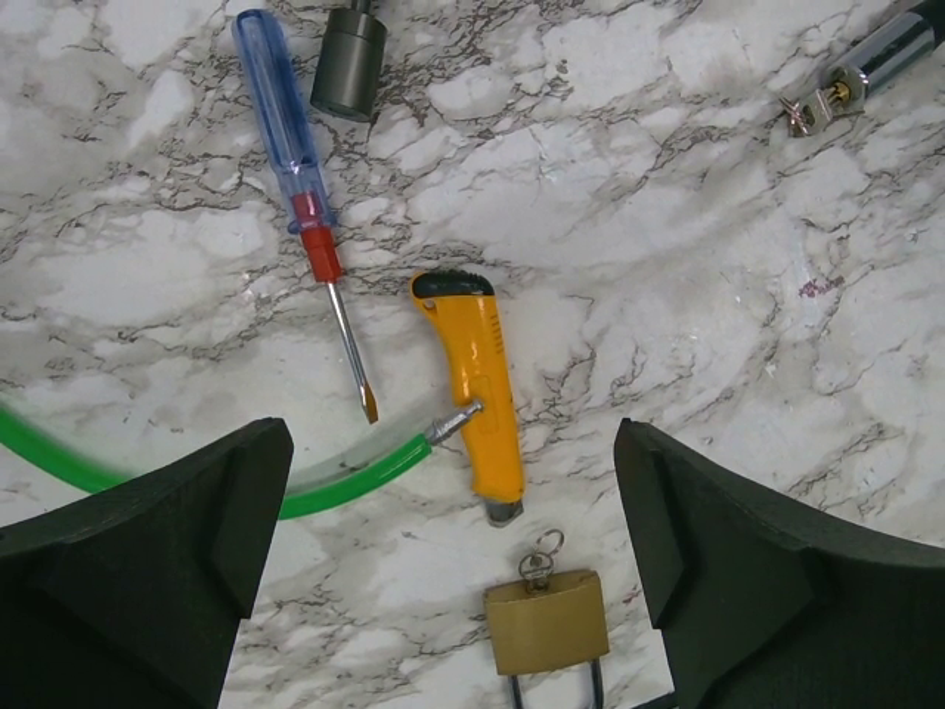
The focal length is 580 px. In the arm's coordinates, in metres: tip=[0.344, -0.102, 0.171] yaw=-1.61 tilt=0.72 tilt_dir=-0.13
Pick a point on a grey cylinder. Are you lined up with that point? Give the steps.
Grey cylinder: at (350, 62)
Going straight down, the gripper lands at: (440, 350)
Offset right in the picture: about -0.038 m
Offset up in the picture: about 0.130 m
Picture right, in the arm's axes = (cos(yaw), sin(yaw)) = (cos(-1.61), sin(-1.61)) = (-0.039, -0.999)
Picture up, in the arm's axes = (-sin(yaw), cos(yaw)) = (0.999, -0.039)
Move = offset right * picture right + offset up * picture up = -0.038 * (-0.039, -0.999) + 0.130 * (0.999, -0.039) = (0.131, 0.033) m
Target = tip + move = (0.344, -0.102) + (0.131, 0.033) = (0.475, -0.069) m
Length of the move = sqrt(0.131^2 + 0.033^2) = 0.135 m
Lined up (within 0.02 m)? 0.135 >= 0.02, so no
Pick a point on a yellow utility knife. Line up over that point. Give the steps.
Yellow utility knife: at (476, 387)
Going straight down, the gripper lands at: (440, 350)
Offset right in the picture: about 0.017 m
Offset up in the picture: about -0.016 m
Picture right, in the arm's axes = (cos(yaw), sin(yaw)) = (cos(-1.61), sin(-1.61)) = (-0.039, -0.999)
Picture up, in the arm's axes = (-sin(yaw), cos(yaw)) = (0.999, -0.039)
Move = offset right * picture right + offset up * picture up = 0.017 * (-0.039, -0.999) + (-0.016) * (0.999, -0.039) = (-0.017, -0.016) m
Target = tip + move = (0.344, -0.102) + (-0.017, -0.016) = (0.327, -0.118) m
Length of the move = sqrt((-0.017)^2 + (-0.016)^2) = 0.023 m
Lined up already (within 0.02 m)? 0.023 >= 0.02, so no
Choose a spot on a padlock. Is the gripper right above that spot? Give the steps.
Padlock: at (548, 622)
Going straight down, the gripper lands at: (440, 350)
Offset right in the picture: about 0.058 m
Offset up in the picture: about -0.152 m
Picture right, in the arm's axes = (cos(yaw), sin(yaw)) = (cos(-1.61), sin(-1.61)) = (-0.039, -0.999)
Picture up, in the arm's axes = (-sin(yaw), cos(yaw)) = (0.999, -0.039)
Move = offset right * picture right + offset up * picture up = 0.058 * (-0.039, -0.999) + (-0.152) * (0.999, -0.039) = (-0.154, -0.052) m
Target = tip + move = (0.344, -0.102) + (-0.154, -0.052) = (0.190, -0.154) m
Length of the move = sqrt((-0.154)^2 + (-0.052)^2) = 0.163 m
Lined up (within 0.02 m)? 0.163 >= 0.02, so no
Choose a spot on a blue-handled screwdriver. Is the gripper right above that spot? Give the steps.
Blue-handled screwdriver: at (301, 177)
Going straight down, the gripper lands at: (440, 350)
Offset right in the picture: about -0.063 m
Offset up in the picture: about 0.083 m
Picture right, in the arm's axes = (cos(yaw), sin(yaw)) = (cos(-1.61), sin(-1.61)) = (-0.039, -0.999)
Picture up, in the arm's axes = (-sin(yaw), cos(yaw)) = (0.999, -0.039)
Move = offset right * picture right + offset up * picture up = -0.063 * (-0.039, -0.999) + 0.083 * (0.999, -0.039) = (0.085, 0.060) m
Target = tip + move = (0.344, -0.102) + (0.085, 0.060) = (0.429, -0.042) m
Length of the move = sqrt(0.085^2 + 0.060^2) = 0.104 m
Lined up (within 0.02 m)? 0.104 >= 0.02, so no
